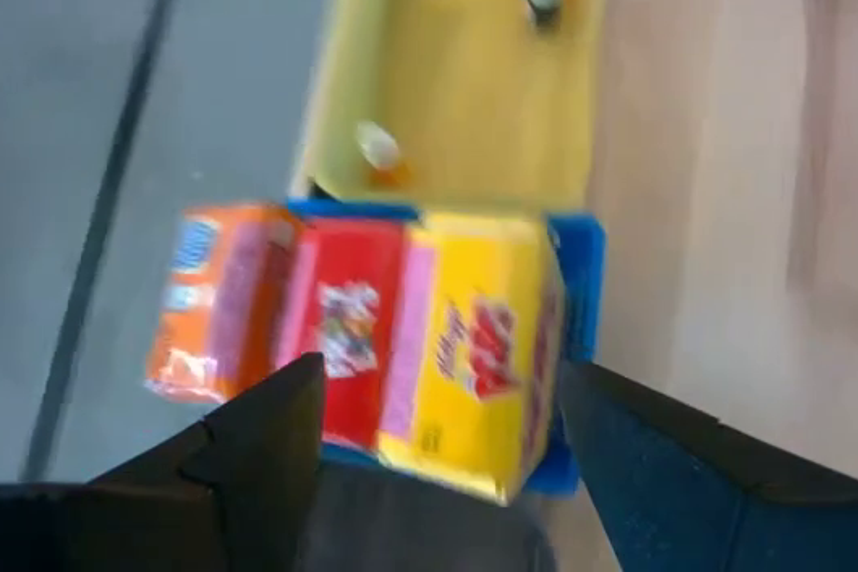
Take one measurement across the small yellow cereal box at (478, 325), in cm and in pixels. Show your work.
Actual size: about 7.8 cm
Opposite edges: (455, 486), (495, 217)
Size in pixels = sqrt((495 - 455)^2 + (486 - 217)^2) = 272 px
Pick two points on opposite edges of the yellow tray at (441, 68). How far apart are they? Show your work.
Actual size: about 15.1 cm
Opposite edges: (315, 88), (593, 99)
Size in pixels = sqrt((593 - 315)^2 + (99 - 88)^2) = 278 px
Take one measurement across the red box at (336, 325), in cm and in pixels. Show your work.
Actual size: about 6.4 cm
Opposite edges: (323, 422), (352, 220)
Size in pixels = sqrt((352 - 323)^2 + (422 - 220)^2) = 204 px
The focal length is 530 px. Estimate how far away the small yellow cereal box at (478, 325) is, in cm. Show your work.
Distance = focal length * actual size / size in pixels = 530 * 7.8 / 272 = 15.2 cm
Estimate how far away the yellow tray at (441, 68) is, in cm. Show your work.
Distance = focal length * actual size / size in pixels = 530 * 15.1 / 278 = 28.8 cm
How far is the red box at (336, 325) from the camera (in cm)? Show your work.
Distance = focal length * actual size / size in pixels = 530 * 6.4 / 204 = 16.6 cm
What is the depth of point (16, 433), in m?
1.434
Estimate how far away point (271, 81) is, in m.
1.274
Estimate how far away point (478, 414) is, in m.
0.144
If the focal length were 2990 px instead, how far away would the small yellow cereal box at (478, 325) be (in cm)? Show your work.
Distance = focal length * actual size / size in pixels = 2990 * 7.8 / 272 = 85.7 cm
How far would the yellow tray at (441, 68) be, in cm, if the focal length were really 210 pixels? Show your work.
Distance = focal length * actual size / size in pixels = 210 * 15.1 / 278 = 11.4 cm
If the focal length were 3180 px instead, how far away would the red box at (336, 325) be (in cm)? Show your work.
Distance = focal length * actual size / size in pixels = 3180 * 6.4 / 204 = 99.8 cm
